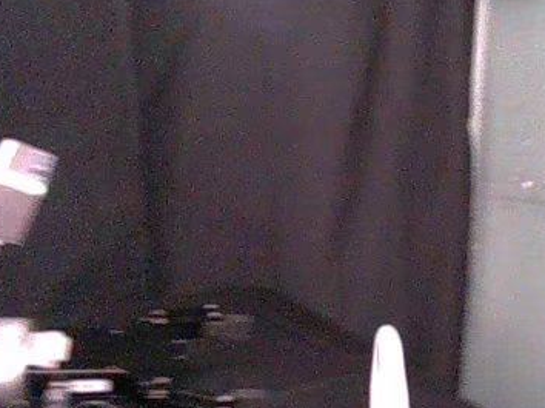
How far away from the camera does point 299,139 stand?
0.915 metres

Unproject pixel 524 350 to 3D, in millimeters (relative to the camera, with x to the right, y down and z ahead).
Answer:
(382, 222, 876)

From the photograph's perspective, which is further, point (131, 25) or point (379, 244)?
point (379, 244)

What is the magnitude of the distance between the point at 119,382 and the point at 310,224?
56.3 cm

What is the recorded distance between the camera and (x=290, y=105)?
90.1 cm

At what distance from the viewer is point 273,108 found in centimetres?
89.7

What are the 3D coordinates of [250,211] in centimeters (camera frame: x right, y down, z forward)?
(-3.1, 1.2, 92.6)

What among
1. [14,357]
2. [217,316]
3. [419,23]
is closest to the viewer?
[14,357]

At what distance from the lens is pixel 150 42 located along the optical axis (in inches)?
32.64

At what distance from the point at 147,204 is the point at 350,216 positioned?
305mm

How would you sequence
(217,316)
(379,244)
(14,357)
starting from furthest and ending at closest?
(379,244), (217,316), (14,357)

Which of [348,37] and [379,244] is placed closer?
[348,37]

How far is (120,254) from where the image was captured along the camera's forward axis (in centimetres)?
87.9

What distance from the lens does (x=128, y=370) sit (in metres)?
0.412

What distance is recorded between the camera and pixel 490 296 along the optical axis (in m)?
0.928

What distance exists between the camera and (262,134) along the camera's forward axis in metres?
0.902

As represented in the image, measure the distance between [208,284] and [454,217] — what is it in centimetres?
39.2

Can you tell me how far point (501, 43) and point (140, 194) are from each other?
0.568m

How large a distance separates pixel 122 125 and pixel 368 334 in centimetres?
50.0

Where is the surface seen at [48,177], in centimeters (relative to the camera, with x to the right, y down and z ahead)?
(-28.6, -3.3, 82.1)

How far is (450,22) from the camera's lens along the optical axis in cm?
89.0

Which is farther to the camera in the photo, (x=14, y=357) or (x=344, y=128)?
(x=344, y=128)

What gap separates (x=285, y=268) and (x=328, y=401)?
15.02 inches
